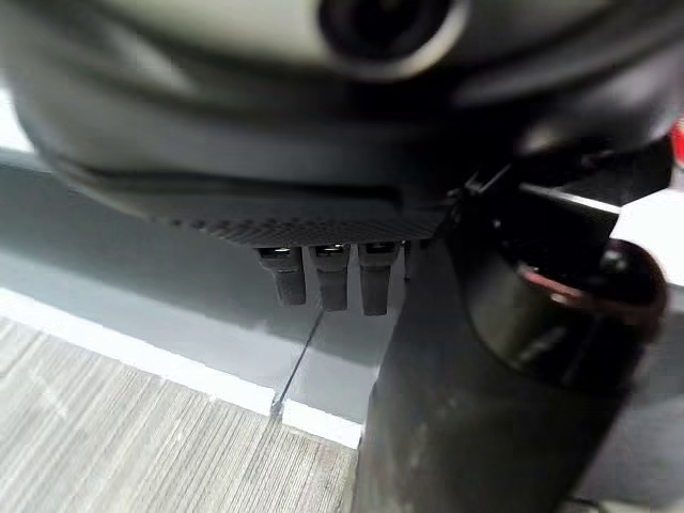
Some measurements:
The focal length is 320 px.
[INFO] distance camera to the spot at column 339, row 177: 6.1 centimetres
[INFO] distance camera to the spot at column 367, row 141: 5.5 centimetres
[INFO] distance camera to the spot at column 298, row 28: 4.2 centimetres
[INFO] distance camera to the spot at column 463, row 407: 6.1 centimetres
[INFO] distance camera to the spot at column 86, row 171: 5.9 centimetres
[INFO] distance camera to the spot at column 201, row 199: 6.4 centimetres
